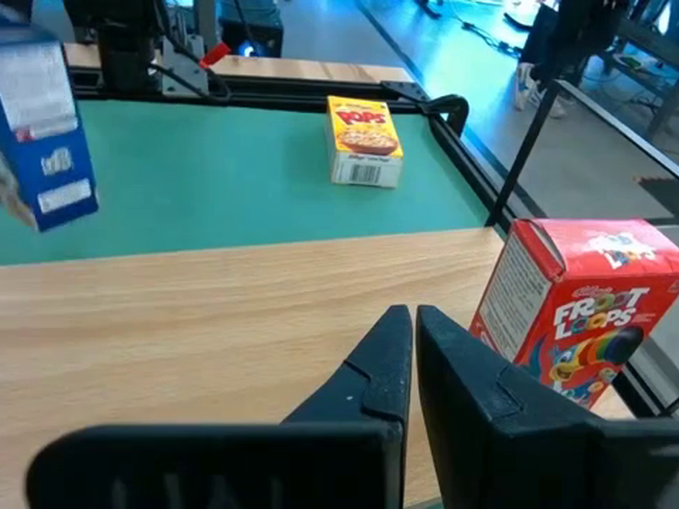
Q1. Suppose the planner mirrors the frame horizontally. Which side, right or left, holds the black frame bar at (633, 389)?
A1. left

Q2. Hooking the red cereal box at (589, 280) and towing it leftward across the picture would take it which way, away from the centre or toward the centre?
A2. toward the centre

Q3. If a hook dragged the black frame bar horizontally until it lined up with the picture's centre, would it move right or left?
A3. left

